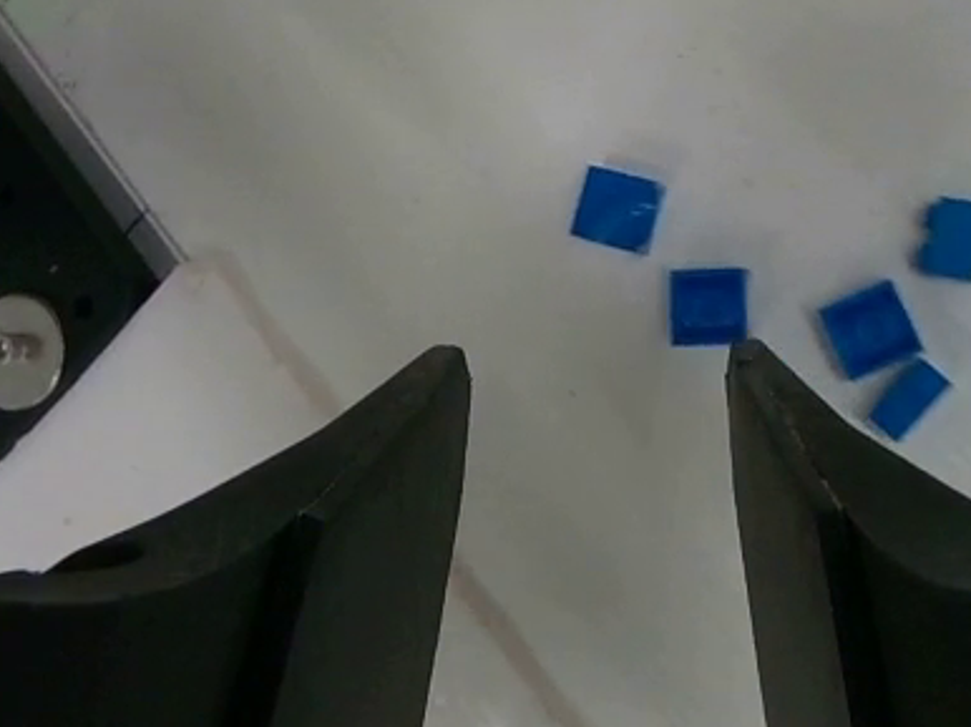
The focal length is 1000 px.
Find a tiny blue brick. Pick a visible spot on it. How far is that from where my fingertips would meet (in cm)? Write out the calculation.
Where the fingertips would meet: at (596, 365), depth ≈ 14.9 cm
Tiny blue brick: at (869, 328), depth ≈ 19.6 cm
Ahead = object depth - fingertip depth = 19.6 - 14.9 = 4.7 cm
Right of the fingertips ≈ 5.2 cm
Down from the fingertips ≈ -0.1 cm
Total distance = √(ahead² + right² + down²) = √(4.7² + 5.2² + (-0.1)²) = 7.0 cm
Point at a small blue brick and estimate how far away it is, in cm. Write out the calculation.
Location: (617, 210)
Opposite edges: (581, 199), (654, 219)
Apparent span = √((654 - 581)² + (219 - 199)²) = 76 px
Actual span ≈ 1.6 cm
Depth = focal length · actual span / apparent span = 1000 · 1.6 / 76 = 21.1 cm
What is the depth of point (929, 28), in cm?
20.5
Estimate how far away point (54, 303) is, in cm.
25.0
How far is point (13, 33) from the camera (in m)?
0.270
